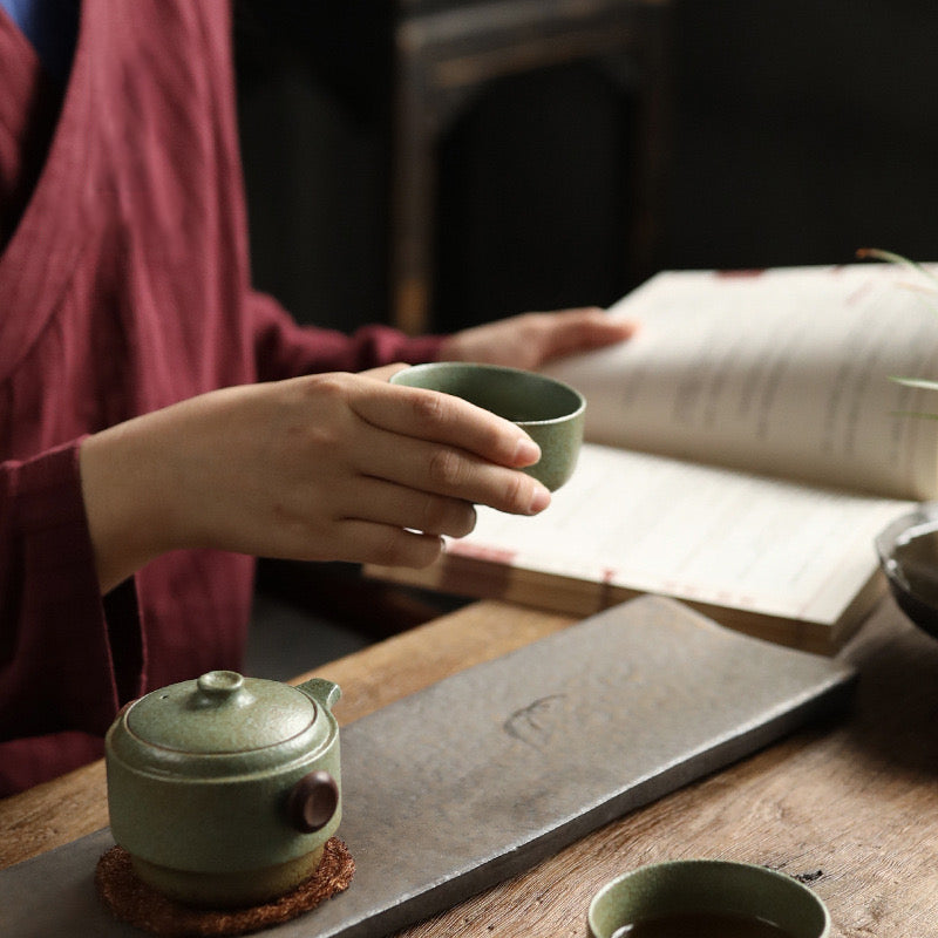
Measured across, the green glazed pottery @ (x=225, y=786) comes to 8.5 cm.
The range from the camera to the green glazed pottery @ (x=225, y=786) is 66.0 cm.
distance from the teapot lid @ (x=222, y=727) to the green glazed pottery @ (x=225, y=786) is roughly 2.1 cm
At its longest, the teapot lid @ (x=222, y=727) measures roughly 7.8 cm.
